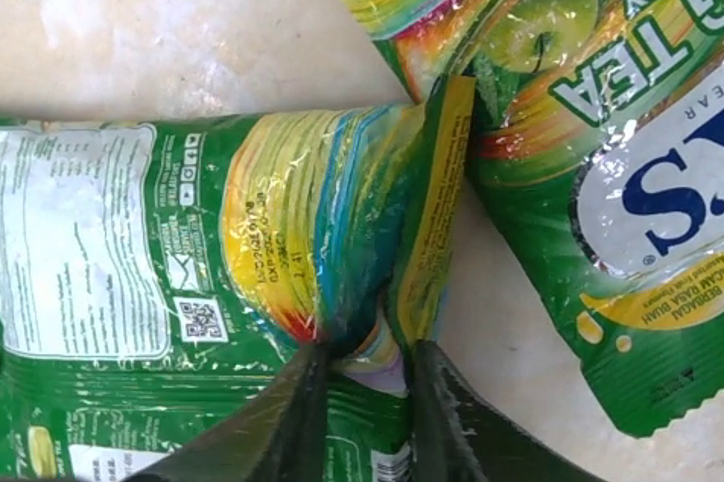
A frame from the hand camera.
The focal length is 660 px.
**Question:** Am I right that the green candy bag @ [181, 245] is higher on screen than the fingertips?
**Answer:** Yes.

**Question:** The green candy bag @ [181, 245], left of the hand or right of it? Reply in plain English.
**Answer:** From what I can see, left.

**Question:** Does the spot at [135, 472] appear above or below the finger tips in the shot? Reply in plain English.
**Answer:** In the shot, the spot at [135, 472] is below the finger tips.

